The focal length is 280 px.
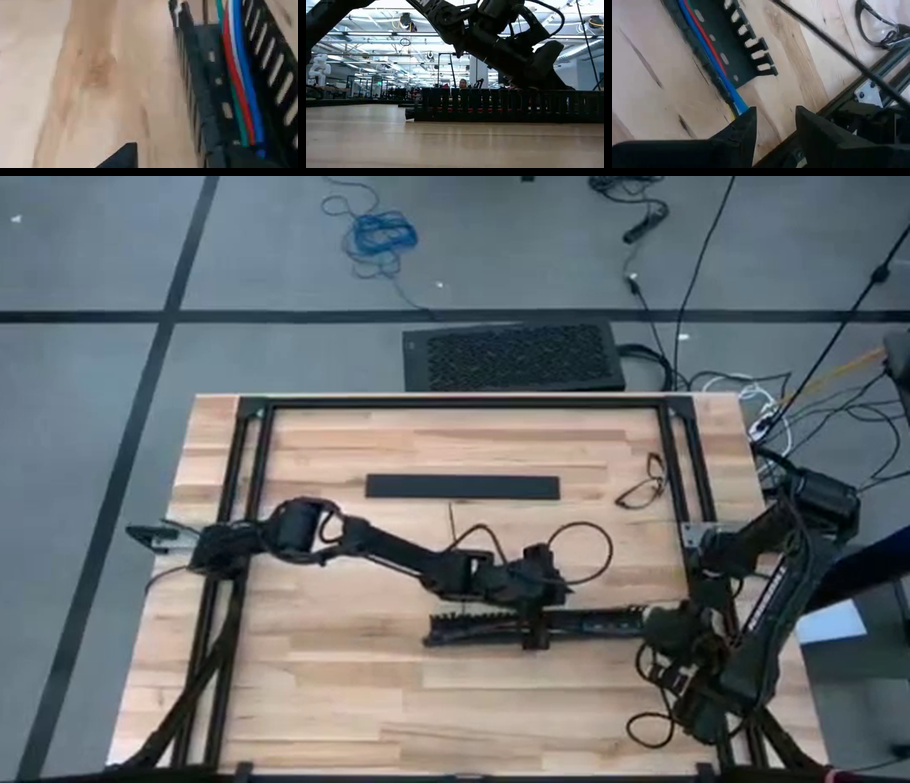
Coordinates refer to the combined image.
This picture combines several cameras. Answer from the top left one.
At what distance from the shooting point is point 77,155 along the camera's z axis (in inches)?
7.83

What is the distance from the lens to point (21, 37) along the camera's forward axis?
0.996 feet

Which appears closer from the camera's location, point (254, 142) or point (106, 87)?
point (254, 142)

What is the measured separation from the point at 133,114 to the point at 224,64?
0.270 ft

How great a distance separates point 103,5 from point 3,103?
159 millimetres

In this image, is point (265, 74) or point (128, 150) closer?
point (128, 150)

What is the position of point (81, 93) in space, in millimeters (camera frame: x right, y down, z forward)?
(-56, 9, 241)

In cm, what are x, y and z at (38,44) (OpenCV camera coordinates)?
(-11.2, -3.9, 29.2)

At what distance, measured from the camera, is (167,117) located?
0.709 ft

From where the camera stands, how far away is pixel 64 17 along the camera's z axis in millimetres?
326

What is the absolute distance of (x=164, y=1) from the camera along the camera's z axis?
0.33 meters

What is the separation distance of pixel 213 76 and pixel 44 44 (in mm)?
175

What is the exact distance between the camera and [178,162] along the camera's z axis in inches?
7.38

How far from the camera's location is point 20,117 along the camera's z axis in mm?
228

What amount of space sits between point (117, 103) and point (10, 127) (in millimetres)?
85

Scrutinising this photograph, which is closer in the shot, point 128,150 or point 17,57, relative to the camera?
point 128,150

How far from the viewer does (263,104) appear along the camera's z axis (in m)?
0.20

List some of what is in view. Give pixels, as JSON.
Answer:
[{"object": "cables", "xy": [236, 54]}, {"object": "slotted black duct", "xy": [263, 124]}]
